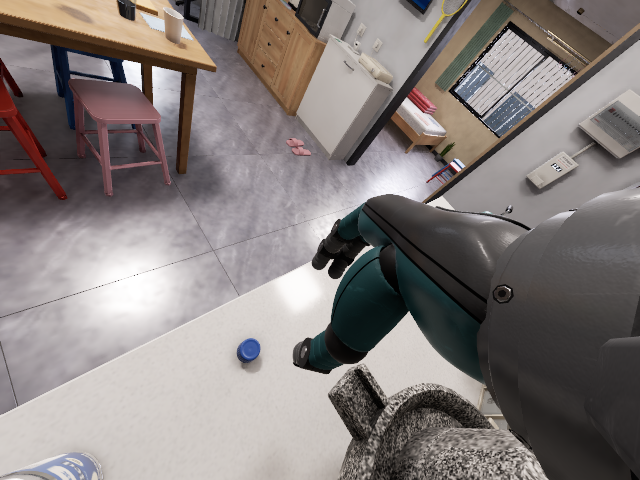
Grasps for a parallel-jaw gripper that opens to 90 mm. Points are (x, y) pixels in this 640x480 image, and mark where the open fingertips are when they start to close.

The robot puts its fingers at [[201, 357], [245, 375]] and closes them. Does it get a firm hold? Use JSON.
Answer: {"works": false, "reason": "misses"}

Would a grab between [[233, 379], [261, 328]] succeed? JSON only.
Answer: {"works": true}

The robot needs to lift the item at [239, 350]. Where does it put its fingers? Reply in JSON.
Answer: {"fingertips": [[238, 336], [256, 367]]}

